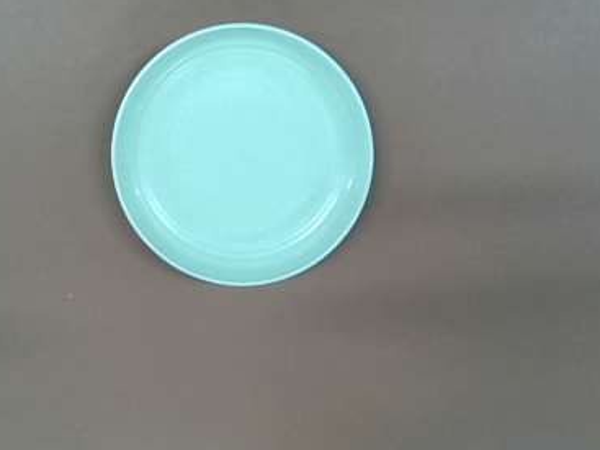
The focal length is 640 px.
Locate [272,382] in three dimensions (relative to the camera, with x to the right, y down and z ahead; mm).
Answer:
(-25, 138, 552)

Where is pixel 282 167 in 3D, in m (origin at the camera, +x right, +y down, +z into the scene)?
(-0.015, -0.045, 0.504)

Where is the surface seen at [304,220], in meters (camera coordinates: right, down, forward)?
(0.003, -0.004, 0.514)

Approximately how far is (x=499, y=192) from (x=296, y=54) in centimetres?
20.0

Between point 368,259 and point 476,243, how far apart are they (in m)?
0.09

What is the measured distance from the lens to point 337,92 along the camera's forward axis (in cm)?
48.3

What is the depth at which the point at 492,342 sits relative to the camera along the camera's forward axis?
562mm

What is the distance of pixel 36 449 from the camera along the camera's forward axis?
0.55 meters

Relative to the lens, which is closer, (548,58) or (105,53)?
(105,53)

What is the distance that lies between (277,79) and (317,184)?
0.286 ft

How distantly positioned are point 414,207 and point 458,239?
0.05 m

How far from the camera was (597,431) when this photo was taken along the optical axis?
1.945 feet

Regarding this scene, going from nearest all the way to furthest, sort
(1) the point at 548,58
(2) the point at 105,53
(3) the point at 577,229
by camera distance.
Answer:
(2) the point at 105,53
(1) the point at 548,58
(3) the point at 577,229

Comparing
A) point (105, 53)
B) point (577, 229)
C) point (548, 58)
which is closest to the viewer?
point (105, 53)

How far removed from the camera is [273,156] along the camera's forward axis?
502 millimetres

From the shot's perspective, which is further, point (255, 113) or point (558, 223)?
point (558, 223)

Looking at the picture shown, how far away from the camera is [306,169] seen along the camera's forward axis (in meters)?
0.51

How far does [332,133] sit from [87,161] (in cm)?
19.4

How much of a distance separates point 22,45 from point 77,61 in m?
0.04

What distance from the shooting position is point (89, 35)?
1.543ft

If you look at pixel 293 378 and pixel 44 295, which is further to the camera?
pixel 293 378

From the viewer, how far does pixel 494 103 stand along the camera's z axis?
0.51 metres

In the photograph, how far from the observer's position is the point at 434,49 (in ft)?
1.64
